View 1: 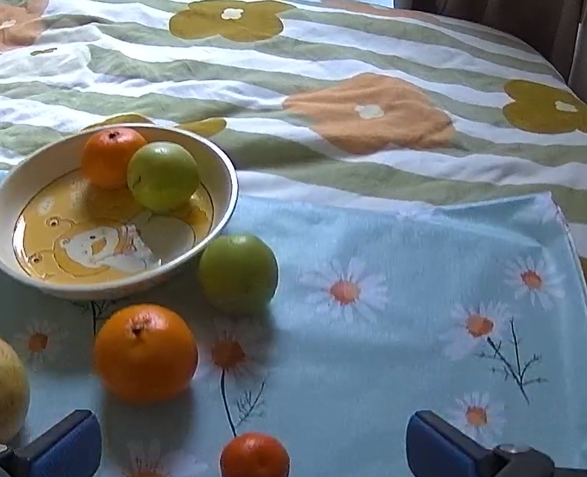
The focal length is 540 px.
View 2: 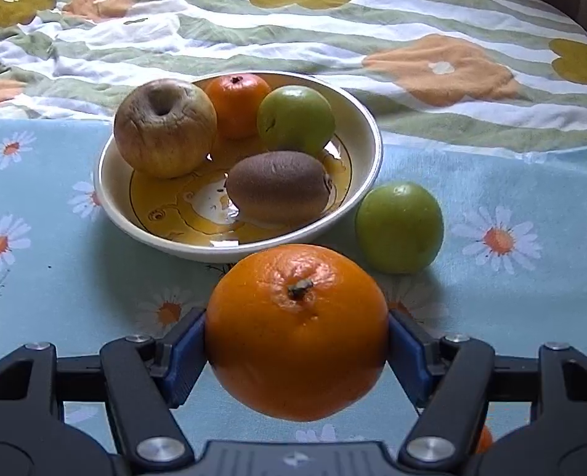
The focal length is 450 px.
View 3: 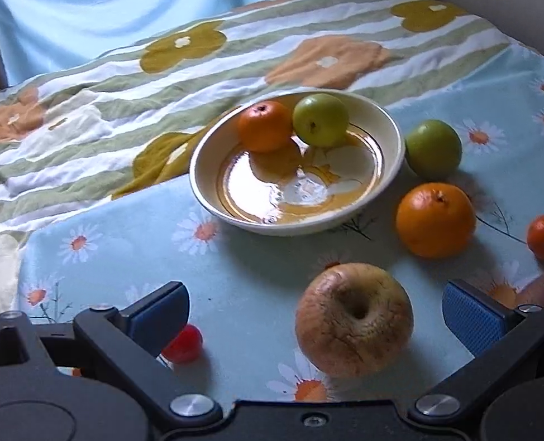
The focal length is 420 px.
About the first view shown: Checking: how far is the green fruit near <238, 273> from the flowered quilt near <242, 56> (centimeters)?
81.4
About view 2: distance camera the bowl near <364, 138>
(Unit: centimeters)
32.0
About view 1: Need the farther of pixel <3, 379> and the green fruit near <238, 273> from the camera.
green fruit near <238, 273>
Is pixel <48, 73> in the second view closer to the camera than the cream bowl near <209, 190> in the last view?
No.
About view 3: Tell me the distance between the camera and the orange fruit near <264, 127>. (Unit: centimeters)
39.9
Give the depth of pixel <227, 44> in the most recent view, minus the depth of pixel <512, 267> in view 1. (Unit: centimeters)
64.8
